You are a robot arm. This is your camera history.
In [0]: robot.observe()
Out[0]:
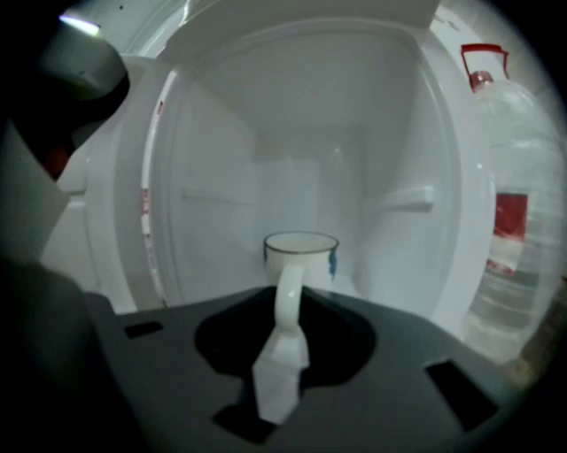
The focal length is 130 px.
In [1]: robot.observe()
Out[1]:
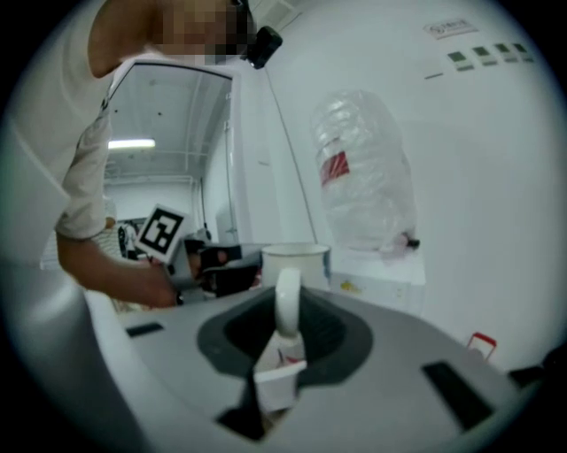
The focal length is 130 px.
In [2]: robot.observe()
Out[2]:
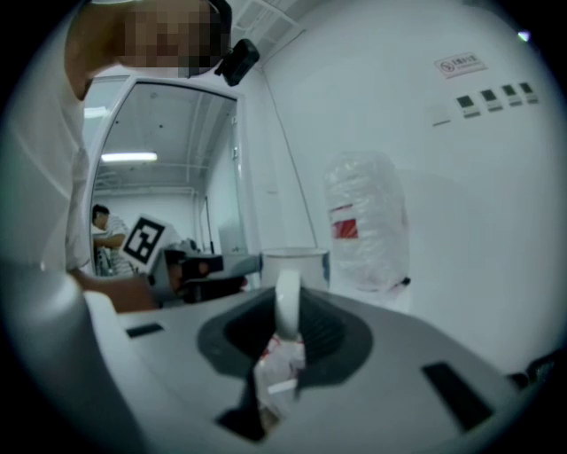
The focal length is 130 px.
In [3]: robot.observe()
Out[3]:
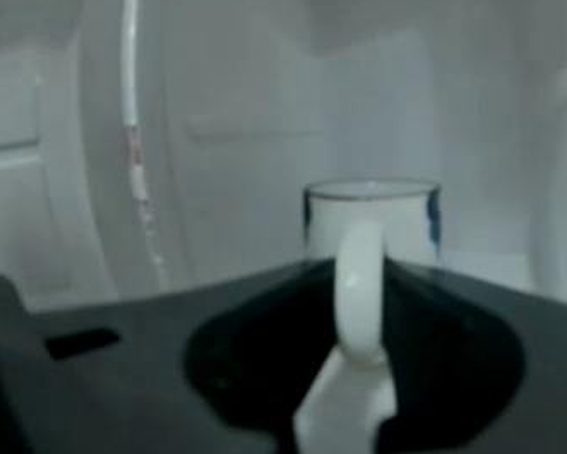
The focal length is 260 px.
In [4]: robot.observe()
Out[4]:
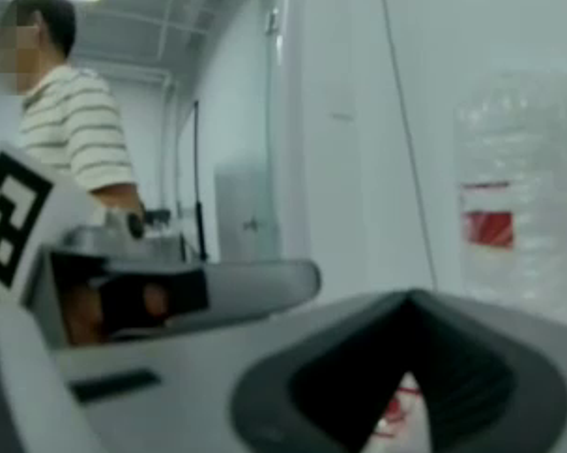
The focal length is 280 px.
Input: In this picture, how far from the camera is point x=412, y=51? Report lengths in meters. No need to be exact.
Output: 0.65 m
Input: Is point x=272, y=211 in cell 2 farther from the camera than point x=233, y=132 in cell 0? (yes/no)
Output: yes
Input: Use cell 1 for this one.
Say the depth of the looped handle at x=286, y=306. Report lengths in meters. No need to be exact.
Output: 0.09 m
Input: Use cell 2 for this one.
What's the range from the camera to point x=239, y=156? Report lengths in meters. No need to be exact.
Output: 0.80 m
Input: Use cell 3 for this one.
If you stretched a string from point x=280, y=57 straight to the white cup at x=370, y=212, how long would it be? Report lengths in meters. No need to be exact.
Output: 0.18 m
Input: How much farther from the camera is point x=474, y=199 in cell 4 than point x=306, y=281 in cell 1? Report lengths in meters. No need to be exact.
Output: 0.25 m
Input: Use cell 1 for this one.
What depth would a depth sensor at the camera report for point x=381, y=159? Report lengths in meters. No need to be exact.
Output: 0.23 m
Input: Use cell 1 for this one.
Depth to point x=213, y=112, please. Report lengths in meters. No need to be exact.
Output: 1.95 m
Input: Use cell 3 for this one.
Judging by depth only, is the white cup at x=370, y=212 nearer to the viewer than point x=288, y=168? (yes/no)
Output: yes
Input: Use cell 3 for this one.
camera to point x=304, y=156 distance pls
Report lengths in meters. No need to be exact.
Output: 0.24 m
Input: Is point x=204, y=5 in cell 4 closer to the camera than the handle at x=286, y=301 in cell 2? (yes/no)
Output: no
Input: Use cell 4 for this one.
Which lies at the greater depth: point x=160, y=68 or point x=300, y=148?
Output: point x=160, y=68
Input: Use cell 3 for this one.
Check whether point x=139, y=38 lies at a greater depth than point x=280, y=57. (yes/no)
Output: no
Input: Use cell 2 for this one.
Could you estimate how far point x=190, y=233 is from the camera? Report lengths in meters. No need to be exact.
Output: 3.50 m
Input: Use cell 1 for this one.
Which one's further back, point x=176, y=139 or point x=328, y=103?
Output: point x=176, y=139
